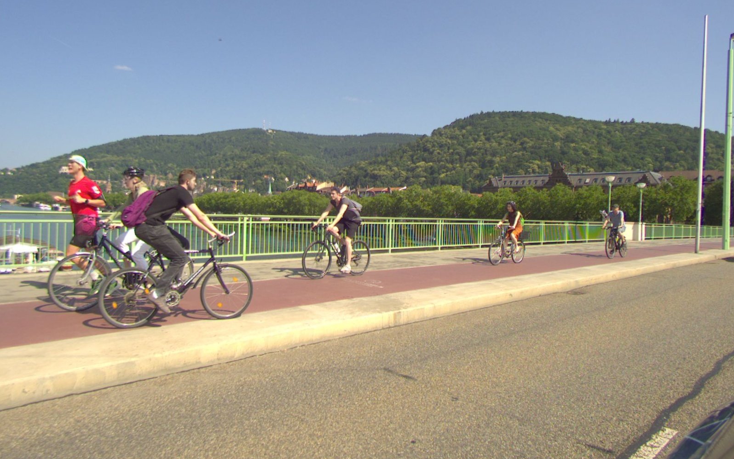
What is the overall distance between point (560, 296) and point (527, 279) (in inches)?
34.0

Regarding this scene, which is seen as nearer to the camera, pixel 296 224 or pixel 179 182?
pixel 179 182

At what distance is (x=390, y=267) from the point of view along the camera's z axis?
34.9ft

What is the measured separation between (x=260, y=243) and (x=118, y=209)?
243 inches

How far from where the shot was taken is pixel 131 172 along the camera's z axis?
18.1 ft

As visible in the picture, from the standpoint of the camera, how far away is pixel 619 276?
1211cm

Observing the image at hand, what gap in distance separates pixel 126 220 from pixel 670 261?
16.2 meters

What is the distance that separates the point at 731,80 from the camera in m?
24.6

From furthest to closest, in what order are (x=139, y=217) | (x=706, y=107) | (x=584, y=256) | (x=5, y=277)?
(x=706, y=107) > (x=584, y=256) > (x=5, y=277) > (x=139, y=217)

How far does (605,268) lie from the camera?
41.5 feet

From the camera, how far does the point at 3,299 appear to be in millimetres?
5625

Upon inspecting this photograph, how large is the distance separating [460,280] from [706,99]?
18100 millimetres

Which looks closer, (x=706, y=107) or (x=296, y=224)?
(x=296, y=224)

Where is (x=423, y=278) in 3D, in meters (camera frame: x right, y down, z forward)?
(1.08, 0.92, 9.04)

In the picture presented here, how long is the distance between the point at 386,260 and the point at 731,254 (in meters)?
18.8

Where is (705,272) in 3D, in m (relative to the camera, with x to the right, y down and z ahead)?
(9.95, 1.20, 14.38)

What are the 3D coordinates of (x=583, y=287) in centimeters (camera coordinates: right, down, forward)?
(471, 120, 1045)

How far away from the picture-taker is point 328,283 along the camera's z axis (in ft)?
26.2

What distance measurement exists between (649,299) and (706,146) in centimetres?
1534

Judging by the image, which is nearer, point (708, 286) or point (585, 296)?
point (585, 296)

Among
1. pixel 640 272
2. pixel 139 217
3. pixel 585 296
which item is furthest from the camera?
pixel 640 272

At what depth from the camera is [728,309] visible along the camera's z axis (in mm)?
8370

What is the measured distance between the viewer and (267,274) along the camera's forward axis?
8.66 meters
